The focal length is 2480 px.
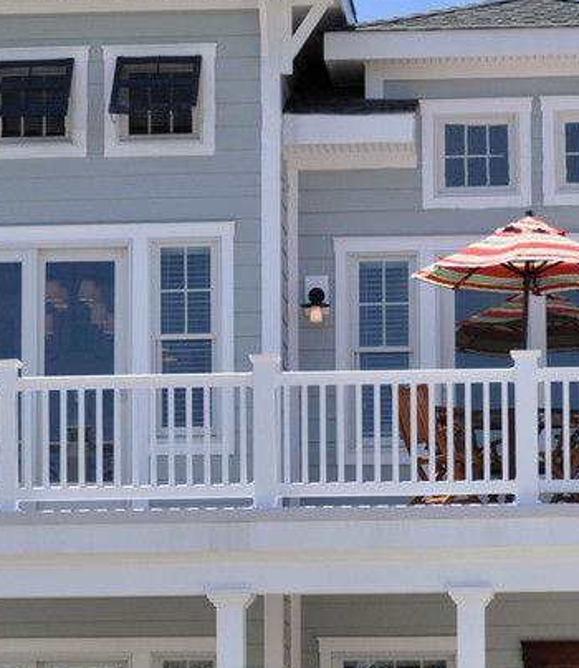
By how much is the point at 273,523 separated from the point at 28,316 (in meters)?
3.58

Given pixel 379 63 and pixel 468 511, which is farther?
pixel 379 63

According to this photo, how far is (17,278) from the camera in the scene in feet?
66.6

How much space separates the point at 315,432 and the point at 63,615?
256 centimetres

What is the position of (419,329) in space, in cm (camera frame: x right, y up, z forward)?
(107, 3, 2059)

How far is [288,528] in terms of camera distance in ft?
57.6

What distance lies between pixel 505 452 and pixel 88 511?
301cm

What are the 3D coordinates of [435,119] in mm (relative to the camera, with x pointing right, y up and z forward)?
(1229, 1795, 21059)

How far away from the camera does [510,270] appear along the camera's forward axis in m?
18.8

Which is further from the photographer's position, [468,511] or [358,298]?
[358,298]

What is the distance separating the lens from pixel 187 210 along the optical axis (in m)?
20.1

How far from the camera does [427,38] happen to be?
20.9 m

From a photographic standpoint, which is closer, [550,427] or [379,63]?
[550,427]

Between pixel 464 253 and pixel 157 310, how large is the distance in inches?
115

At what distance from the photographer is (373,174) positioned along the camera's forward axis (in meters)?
21.0

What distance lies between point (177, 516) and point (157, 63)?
14.3 feet

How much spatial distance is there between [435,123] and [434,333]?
1835 millimetres

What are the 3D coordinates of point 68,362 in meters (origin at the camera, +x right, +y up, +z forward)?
(-1.79, -0.23, 20.12)

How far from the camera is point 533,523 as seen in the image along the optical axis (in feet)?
57.2

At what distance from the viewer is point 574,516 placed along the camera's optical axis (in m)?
17.4

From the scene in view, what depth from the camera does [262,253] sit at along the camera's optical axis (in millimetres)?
19947
